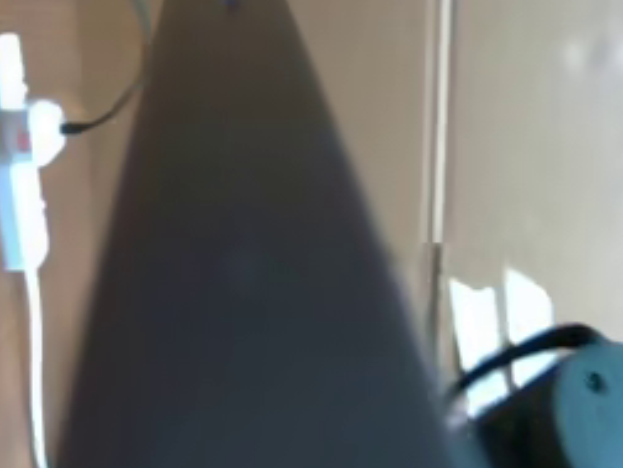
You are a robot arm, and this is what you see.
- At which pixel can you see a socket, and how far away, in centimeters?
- <8, 142>, 63 centimeters
